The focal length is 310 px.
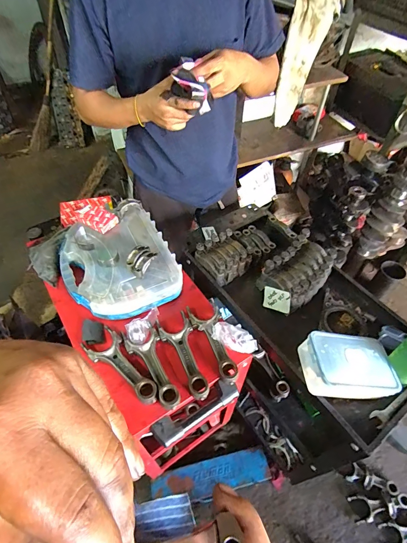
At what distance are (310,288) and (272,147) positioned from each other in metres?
1.003

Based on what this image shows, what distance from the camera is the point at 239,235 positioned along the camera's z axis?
3.111 feet

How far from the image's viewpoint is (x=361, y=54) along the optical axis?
1.616 m

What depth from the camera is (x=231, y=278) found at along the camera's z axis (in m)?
0.897

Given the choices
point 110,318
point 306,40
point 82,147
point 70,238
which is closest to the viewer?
point 110,318

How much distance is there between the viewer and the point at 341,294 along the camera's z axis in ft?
2.978

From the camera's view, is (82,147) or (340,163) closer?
(340,163)

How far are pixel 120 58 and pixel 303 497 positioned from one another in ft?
4.934

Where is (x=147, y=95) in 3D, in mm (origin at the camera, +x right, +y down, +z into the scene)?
(-123, -384, 680)

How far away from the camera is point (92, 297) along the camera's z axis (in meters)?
0.752

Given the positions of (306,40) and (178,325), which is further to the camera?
(306,40)

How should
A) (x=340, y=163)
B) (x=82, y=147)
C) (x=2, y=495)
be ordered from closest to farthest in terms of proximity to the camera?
(x=2, y=495) < (x=340, y=163) < (x=82, y=147)

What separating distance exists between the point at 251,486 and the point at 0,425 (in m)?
1.289

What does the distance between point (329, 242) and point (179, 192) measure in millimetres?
881

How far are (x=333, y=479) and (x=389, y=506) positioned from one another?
0.187 m

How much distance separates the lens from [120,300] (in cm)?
74.8

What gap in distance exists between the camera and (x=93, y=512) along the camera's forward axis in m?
0.117

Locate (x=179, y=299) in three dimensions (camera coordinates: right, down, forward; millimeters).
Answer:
(-63, 73, 819)

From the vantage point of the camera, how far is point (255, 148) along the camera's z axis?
5.088ft

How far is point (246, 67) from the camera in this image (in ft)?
2.279

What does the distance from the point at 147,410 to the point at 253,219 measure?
65.7 cm

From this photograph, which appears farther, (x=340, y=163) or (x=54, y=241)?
(x=340, y=163)

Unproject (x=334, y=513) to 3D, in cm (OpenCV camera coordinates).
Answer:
(45.5, 84.2, 110.5)
